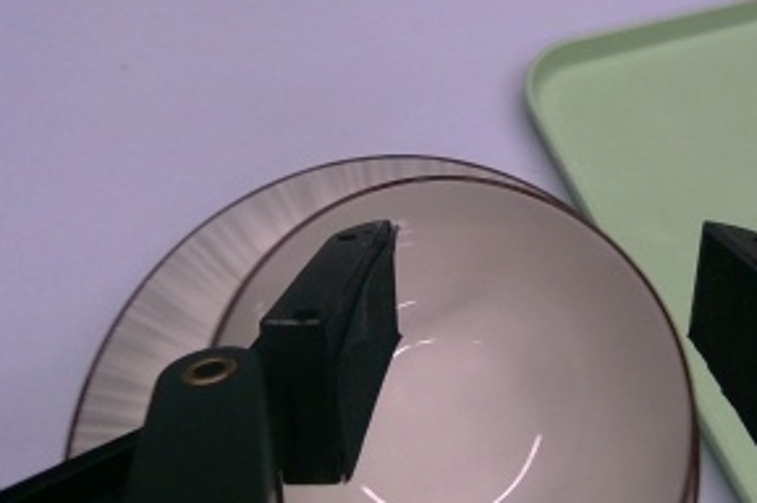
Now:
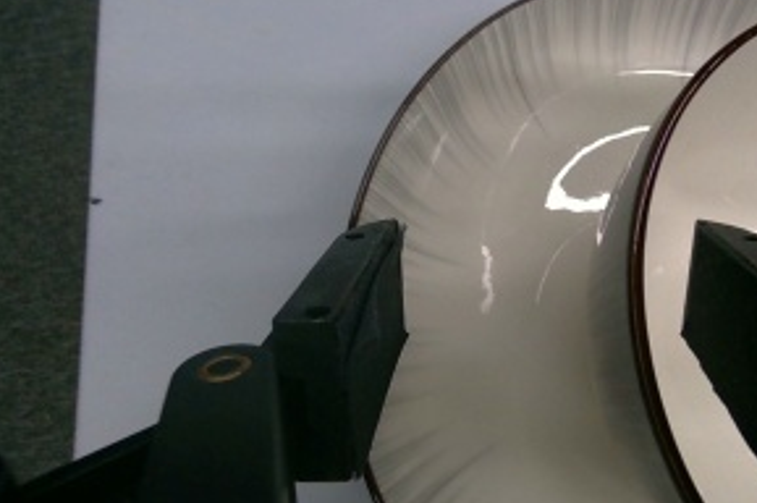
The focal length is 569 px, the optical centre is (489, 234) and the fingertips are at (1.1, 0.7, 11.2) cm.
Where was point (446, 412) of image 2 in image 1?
out of view
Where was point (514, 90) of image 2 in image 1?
[227, 277]
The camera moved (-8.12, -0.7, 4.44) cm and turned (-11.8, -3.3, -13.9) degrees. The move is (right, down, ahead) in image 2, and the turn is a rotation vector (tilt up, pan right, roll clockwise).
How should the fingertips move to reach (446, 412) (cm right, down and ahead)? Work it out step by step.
Same point in image 1: out of view, so can't triangulate
Depth ≈ 13.4 cm
Right of the camera = (x - centre x) · depth / focal length = (446 - 489) · 13.4 / 569 = -1.0 cm
Down from the camera = (y - centre y) · depth / focal length = (412 - 234) · 13.4 / 569 = 4.2 cm
From the fingertips = (right, down, depth) - fingertips = (-1.0, 4.2, 13.4) - (1.1, 0.7, 11.2) = (-2.1, 3.5, 2.2) cm
If I closed now, would that point be between the fingertips? no
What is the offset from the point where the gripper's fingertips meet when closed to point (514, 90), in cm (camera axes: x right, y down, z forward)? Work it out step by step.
Same point in image 1: (227, 277)
Lens distortion: small
With the camera's turn undone = (227, 277) rotated by (11.8, 3.3, 13.9) degrees = (273, 101)
Shift in x = 273 - 514 = -241 px
Pixels from centre = 273 - 489 = -216 px
Depth = (focal length · move right - pixels from centre · move ahead) / shift = (569 · (-8.12) - (-216) · 4.44) / (-241) = (-4620.28 - (-959.04)) / (-241) = -3661.24 / (-241) = 15.2 cm
Right of the camera = (x - centre x) · depth / focal length = (514 - 489) · 15.2 / 569 = 0.7 cm
Down from the camera = (y - centre y) · depth / focal length = (90 - 234) · 15.2 / 569 = -3.8 cm
From the fingertips = (right, down, depth) - fingertips = (0.7, -3.8, 15.2) - (1.1, 0.7, 11.2) = (-0.4, -4.5, 4.0) cm
If I closed now, would that point be between the fingertips? no
